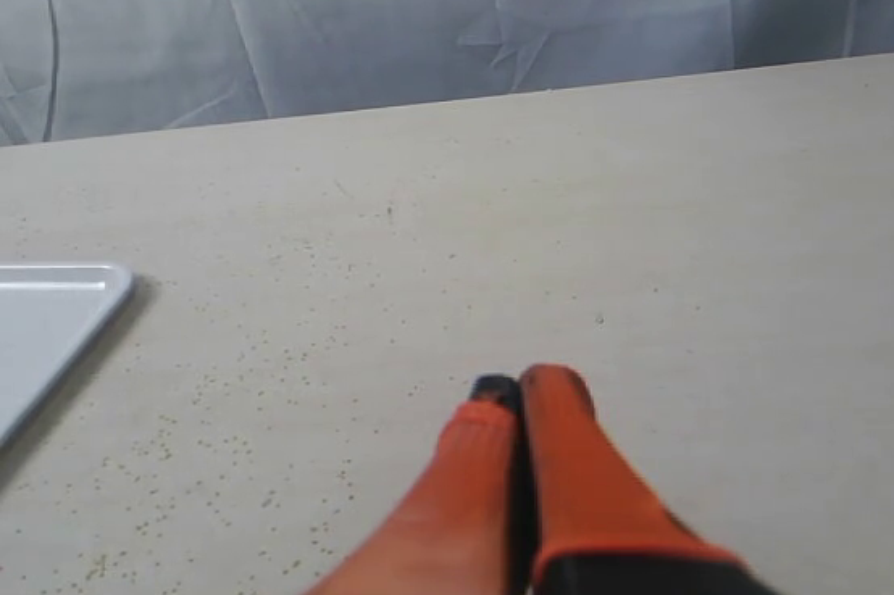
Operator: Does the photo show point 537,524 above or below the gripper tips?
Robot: Below
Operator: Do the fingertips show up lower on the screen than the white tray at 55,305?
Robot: Yes
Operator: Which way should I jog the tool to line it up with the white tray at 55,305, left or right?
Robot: Left
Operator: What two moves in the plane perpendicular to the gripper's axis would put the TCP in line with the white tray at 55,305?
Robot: Left by 24.8 cm, down by 12.2 cm
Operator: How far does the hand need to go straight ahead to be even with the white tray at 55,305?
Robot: About 29.6 cm
